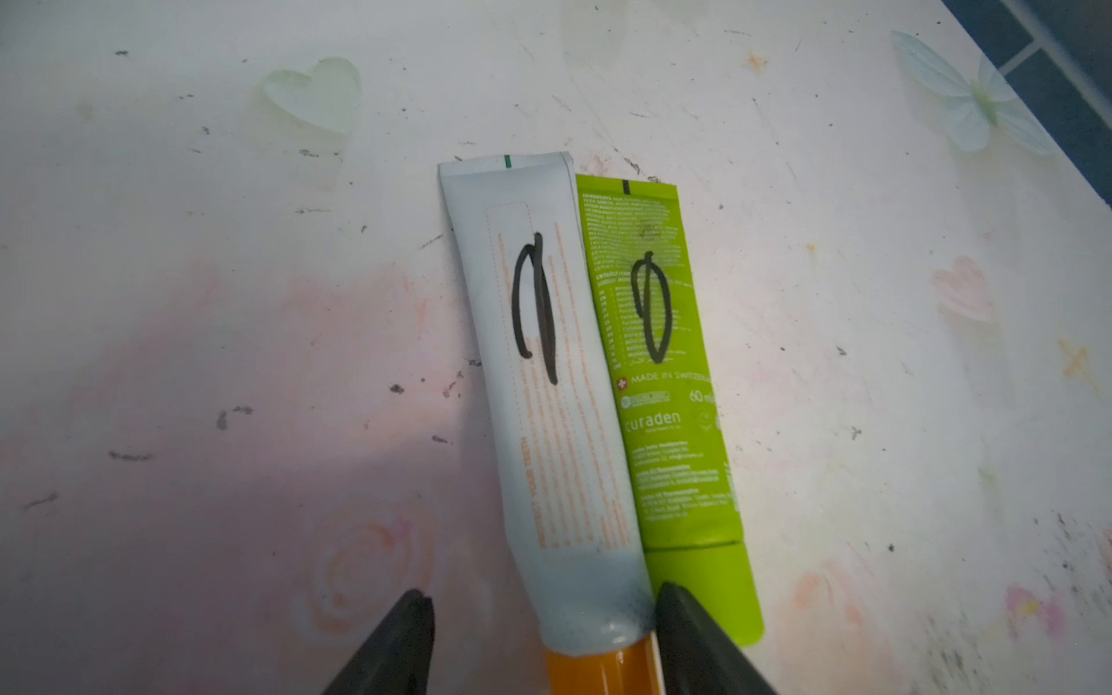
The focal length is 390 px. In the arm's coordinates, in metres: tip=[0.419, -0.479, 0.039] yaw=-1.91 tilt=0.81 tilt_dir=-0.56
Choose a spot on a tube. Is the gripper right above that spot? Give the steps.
Tube: at (692, 537)
Spot straight below the gripper: (545, 590)
Gap right in the picture ≈ 0.037 m
Gap up in the picture ≈ 0.011 m
Picture right, in the arm's axes = (cos(yaw), sin(yaw)) = (cos(-1.91), sin(-1.91)) = (-0.333, -0.943)
Picture up, in the arm's axes = (-sin(yaw), cos(yaw)) = (0.943, -0.333)
Move = gap right × picture right + gap up × picture up = 0.037 × (-0.333, -0.943) + 0.011 × (0.943, -0.333) = (-0.002, -0.039) m
New position = tip + move = (0.419, -0.479) + (-0.002, -0.039) = (0.417, -0.518) m
Distance to move = √((-0.002)² + (-0.039)²) = 0.039 m
Lined up (within 0.02 m)? 0.039 ≥ 0.02, so no
